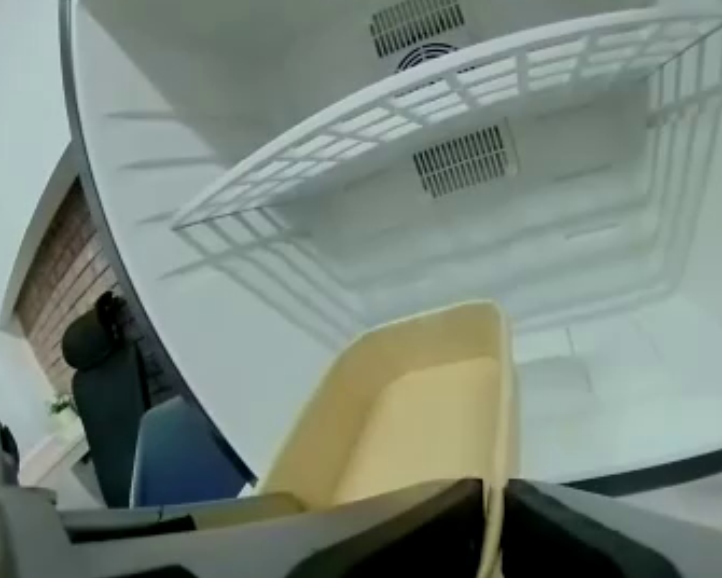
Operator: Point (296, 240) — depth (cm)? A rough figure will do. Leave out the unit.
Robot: 37
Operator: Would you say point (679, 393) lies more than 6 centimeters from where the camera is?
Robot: Yes.
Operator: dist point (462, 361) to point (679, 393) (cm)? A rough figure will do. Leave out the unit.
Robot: 15
